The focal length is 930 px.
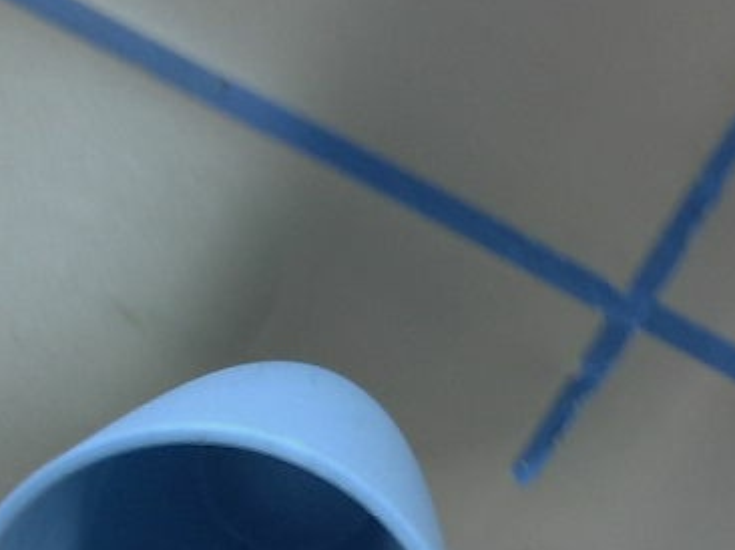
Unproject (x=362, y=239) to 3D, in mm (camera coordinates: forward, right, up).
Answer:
(272, -1, 10)

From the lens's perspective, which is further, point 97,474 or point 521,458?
point 521,458

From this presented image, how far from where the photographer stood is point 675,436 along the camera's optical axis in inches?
11.01

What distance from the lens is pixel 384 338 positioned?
0.277m

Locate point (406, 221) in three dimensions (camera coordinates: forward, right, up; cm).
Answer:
(27.1, 1.1, 1.5)

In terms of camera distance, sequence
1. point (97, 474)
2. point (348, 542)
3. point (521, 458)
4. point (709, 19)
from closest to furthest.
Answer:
point (97, 474), point (348, 542), point (709, 19), point (521, 458)

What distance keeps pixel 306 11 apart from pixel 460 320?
0.099 meters

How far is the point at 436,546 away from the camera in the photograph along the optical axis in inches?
5.94

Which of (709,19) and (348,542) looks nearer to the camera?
(348,542)

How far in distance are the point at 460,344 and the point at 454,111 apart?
0.224 ft

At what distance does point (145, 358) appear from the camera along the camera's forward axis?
27.9cm

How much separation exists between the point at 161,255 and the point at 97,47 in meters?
0.062

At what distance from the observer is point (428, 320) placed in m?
0.276

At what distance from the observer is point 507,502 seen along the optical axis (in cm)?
28.4

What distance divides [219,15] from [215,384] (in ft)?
0.409

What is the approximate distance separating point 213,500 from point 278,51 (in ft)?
0.411

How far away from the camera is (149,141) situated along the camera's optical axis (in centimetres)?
26.9

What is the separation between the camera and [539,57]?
0.863ft

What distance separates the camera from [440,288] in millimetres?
274

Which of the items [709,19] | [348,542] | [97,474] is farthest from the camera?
[709,19]

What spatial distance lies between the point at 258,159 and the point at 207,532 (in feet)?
0.345

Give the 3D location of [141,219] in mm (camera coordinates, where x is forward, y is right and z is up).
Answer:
(273, -66, 16)

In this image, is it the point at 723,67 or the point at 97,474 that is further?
the point at 723,67
